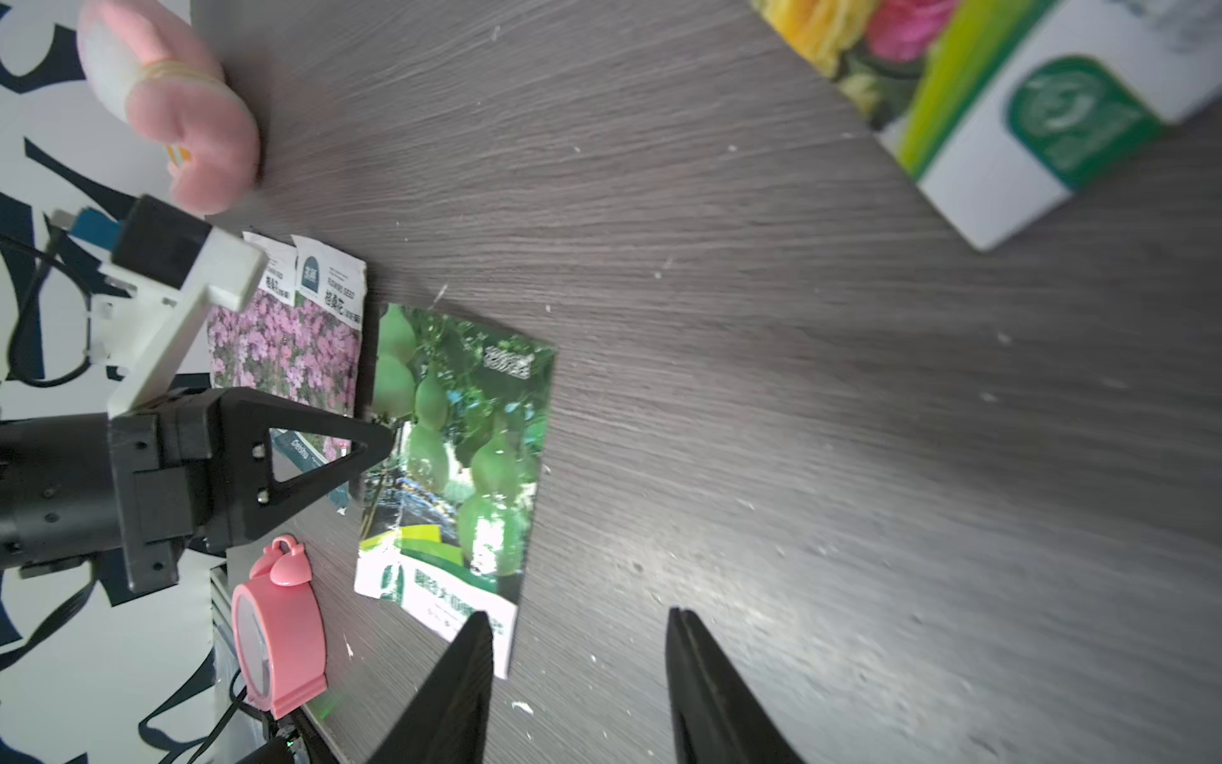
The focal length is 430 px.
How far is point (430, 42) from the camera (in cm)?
22.8
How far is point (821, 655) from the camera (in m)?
0.14
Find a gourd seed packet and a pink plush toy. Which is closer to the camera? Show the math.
Gourd seed packet: at (460, 377), depth ≈ 23.1 cm
Pink plush toy: at (154, 75), depth ≈ 30.9 cm
Comparison: 23.1 < 30.9
Closer: gourd seed packet
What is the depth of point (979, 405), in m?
0.11
